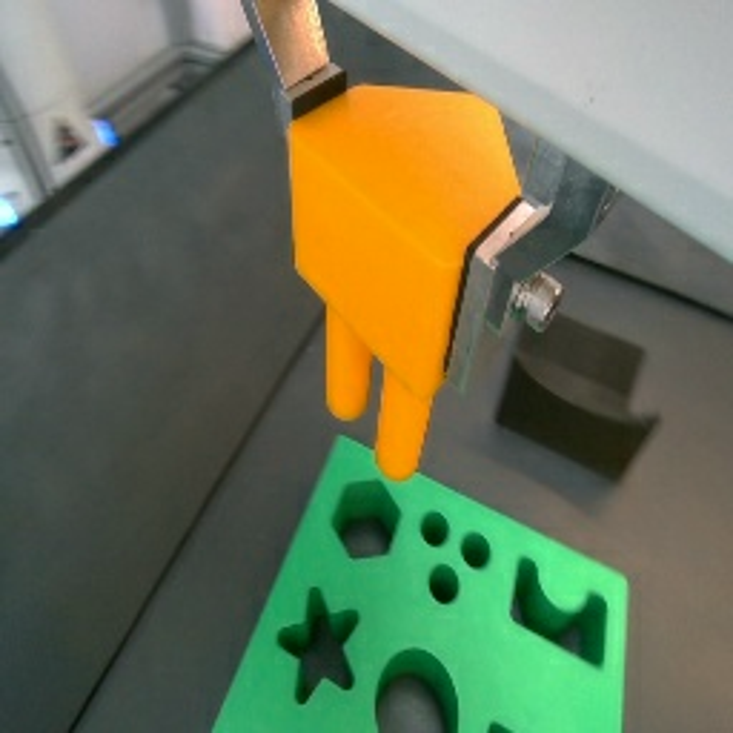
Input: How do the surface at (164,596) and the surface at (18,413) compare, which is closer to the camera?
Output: the surface at (18,413)
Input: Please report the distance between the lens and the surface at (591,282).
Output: 21.4 inches
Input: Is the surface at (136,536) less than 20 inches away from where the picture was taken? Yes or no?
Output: yes
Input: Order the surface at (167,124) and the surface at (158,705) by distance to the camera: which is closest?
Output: the surface at (158,705)
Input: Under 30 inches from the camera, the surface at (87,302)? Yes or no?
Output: yes
